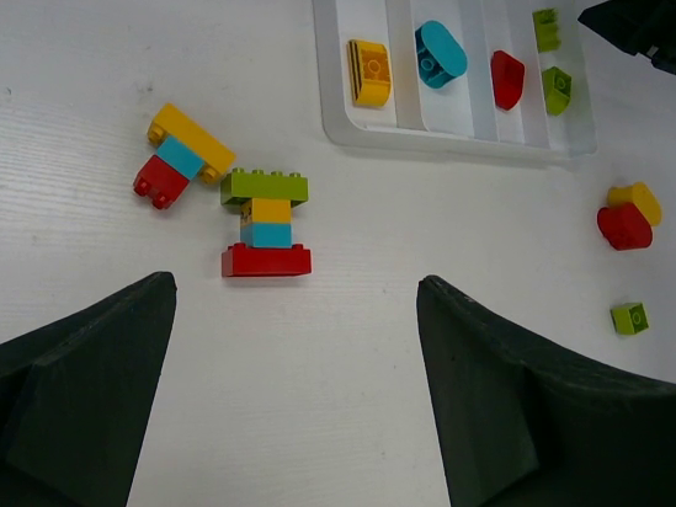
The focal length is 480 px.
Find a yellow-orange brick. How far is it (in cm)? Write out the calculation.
Location: (370, 71)
Edge pixels: (367, 42), (373, 107)
Apparent span = sqrt((373 - 367)**2 + (107 - 42)**2) = 65 px
True span ~ 5.9 cm
Distance = focal length * true span / apparent span = 480 * 5.9 / 65 = 43.6 cm
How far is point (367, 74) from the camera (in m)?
0.440
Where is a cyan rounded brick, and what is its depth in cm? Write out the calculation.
Location: (441, 53)
Edge pixels: (419, 27), (452, 81)
Apparent span = sqrt((452 - 419)**2 + (81 - 27)**2) = 63 px
True span ~ 6.1 cm
Distance = focal length * true span / apparent span = 480 * 6.1 / 63 = 46.5 cm
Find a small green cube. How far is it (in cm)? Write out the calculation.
Location: (628, 319)
Edge pixels: (613, 324), (645, 315)
Apparent span = sqrt((645 - 613)**2 + (324 - 315)**2) = 33 px
True span ~ 3.7 cm
Distance = focal length * true span / apparent span = 480 * 3.7 / 33 = 53.8 cm
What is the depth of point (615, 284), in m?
0.580
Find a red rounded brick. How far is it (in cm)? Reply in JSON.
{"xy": [619, 227], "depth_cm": 57.1}
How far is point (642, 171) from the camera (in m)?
0.646
